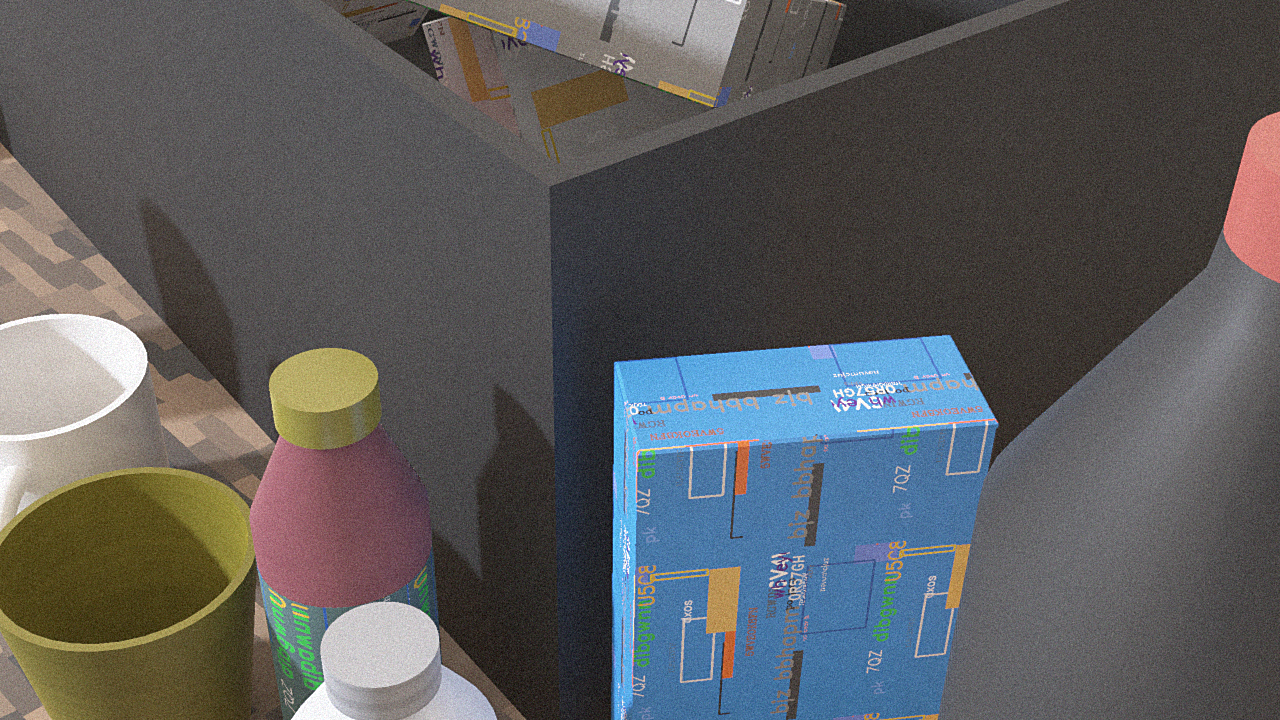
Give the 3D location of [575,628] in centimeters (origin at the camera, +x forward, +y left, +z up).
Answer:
(50.4, 2.0, -8.5)

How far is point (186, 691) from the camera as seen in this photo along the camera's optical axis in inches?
19.15

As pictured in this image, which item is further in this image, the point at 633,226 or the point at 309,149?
the point at 309,149

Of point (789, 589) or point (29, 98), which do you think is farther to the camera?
point (29, 98)

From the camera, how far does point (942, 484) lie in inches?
16.53

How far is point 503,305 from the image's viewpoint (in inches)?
17.69

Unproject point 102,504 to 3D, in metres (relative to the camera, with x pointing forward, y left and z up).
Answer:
(0.524, 0.177, -0.048)

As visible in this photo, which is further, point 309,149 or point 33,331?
point 33,331

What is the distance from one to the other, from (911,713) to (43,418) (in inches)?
13.92

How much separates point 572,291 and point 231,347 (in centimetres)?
28.4

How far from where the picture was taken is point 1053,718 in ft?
0.877

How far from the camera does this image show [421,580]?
1.559 feet

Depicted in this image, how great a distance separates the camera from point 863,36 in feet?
2.841

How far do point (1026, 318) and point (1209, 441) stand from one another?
345mm

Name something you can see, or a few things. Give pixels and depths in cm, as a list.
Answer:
- bottle (334,514): 44.7 cm

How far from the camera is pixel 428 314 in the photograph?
49.3cm

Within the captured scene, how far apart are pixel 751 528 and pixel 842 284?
0.115 meters

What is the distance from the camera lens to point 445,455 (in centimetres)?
52.2
